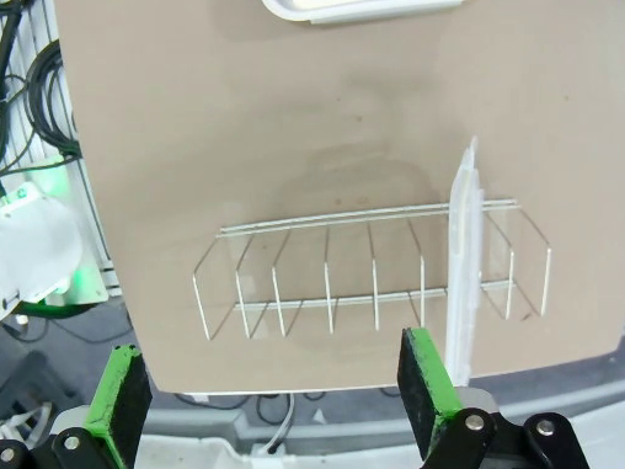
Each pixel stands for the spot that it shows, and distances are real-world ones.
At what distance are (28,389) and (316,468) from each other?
1.44 m

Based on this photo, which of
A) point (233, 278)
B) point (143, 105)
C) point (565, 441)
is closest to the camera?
point (565, 441)

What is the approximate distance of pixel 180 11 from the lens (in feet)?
1.28

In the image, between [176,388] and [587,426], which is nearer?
[176,388]

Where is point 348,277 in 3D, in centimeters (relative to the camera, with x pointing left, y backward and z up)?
(-3.8, -45.7, -4.4)

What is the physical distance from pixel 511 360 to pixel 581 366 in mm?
1402

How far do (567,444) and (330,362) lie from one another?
1.392 feet

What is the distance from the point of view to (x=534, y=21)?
35.1 cm

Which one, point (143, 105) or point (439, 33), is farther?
point (143, 105)

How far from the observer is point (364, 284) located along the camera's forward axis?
0.46 m

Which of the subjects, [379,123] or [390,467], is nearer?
[379,123]

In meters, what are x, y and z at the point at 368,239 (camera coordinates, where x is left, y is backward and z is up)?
(-0.056, -0.442, -0.005)

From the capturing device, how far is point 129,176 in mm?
452

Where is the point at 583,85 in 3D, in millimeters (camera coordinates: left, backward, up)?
(-264, -362, 145)

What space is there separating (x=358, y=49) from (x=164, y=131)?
20.9cm

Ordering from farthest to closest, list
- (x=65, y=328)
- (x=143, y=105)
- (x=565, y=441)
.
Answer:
1. (x=65, y=328)
2. (x=143, y=105)
3. (x=565, y=441)

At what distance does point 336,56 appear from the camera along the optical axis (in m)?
0.39

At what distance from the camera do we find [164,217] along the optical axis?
0.46 meters

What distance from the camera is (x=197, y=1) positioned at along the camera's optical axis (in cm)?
38.7

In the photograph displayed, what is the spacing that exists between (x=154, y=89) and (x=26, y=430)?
1.90 metres

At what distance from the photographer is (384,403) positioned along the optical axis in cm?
174.2

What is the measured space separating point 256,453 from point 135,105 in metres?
1.63

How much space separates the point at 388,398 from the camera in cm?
173.3
